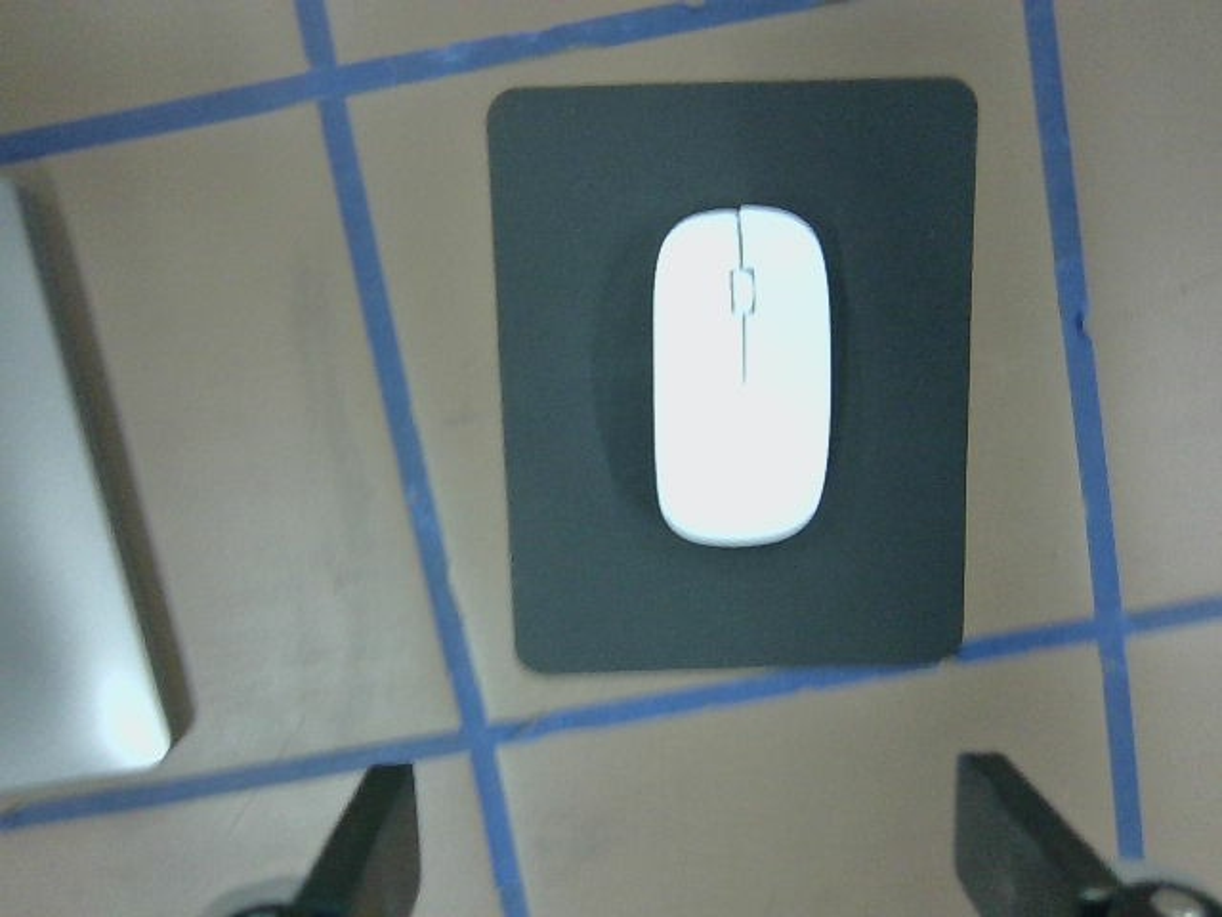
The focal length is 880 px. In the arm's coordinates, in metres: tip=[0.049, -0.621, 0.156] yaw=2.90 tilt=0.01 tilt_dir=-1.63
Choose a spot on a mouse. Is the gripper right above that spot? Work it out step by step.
Mouse: pixel (739, 276)
Spot straight below the gripper: (651, 584)
Error right in the image ≈ 0.029 m
Error up in the image ≈ 0.107 m
Image right, in the arm's axes = (cos(yaw), sin(yaw)) = (cos(2.90), sin(2.90)) = (-0.971, 0.239)
Image up, in the arm's axes = (-sin(yaw), cos(yaw)) = (-0.239, -0.971)
Move = error right × image right + error up × image up = 0.029 × (-0.971, 0.239) + 0.107 × (-0.239, -0.971) = (-0.054, -0.097) m
Target = tip + move = (0.049, -0.621) + (-0.054, -0.097) = (-0.005, -0.718) m
Distance to move = √((-0.054)² + (-0.097)²) = 0.111 m
Lined up (within 0.02 m)? 0.111 ≥ 0.02, so no
